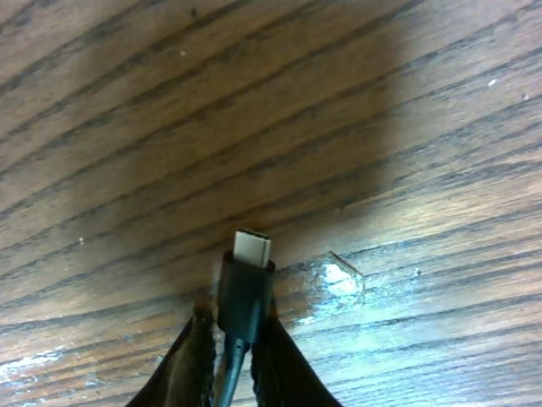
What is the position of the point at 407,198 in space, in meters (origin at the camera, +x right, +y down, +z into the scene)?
(0.029, -0.001, 0.081)

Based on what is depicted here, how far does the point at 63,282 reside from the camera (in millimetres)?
90

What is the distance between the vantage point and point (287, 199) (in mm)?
81

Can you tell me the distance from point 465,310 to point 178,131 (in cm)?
8.1

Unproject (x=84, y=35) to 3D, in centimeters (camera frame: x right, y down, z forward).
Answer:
(-3.6, -3.2, 6.7)

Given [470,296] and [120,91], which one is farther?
[470,296]

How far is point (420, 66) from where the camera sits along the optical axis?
7.0 cm

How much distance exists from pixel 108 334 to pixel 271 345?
1.95 inches

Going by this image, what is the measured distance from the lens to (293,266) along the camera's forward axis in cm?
8.8

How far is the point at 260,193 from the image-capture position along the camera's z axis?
80 mm

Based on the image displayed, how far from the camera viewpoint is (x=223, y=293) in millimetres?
86

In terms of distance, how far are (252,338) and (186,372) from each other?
2.4 cm

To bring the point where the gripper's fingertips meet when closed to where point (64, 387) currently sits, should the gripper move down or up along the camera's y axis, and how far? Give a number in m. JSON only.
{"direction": "down", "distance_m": 0.022}

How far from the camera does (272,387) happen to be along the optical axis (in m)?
0.069

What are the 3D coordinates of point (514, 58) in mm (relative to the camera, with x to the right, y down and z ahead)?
(44, -27, 69)

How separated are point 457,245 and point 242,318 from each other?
0.052m

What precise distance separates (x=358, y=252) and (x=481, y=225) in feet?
0.089

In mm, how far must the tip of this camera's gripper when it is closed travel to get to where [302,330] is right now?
15

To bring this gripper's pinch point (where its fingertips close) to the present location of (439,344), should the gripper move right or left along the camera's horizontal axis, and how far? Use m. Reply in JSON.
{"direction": "right", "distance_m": 0.051}

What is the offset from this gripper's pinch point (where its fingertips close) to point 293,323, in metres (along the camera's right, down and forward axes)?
(0.013, -0.003, 0.001)

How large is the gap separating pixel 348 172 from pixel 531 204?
0.131 feet

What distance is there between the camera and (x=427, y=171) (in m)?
0.078

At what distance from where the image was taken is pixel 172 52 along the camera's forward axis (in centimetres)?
6.8

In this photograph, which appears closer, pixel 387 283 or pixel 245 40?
pixel 245 40
